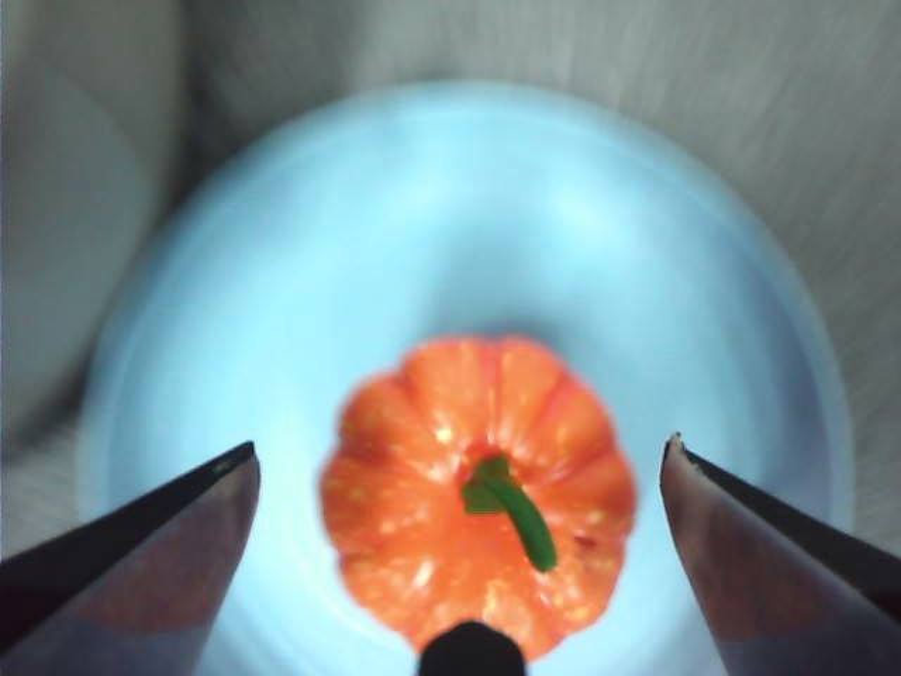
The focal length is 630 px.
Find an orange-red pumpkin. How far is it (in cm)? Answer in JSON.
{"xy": [479, 514], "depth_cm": 13.9}
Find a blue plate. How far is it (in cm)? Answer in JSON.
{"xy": [465, 211], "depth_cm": 20.1}
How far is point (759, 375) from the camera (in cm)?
18.5
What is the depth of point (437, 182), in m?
0.199
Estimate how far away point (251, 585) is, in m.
0.194
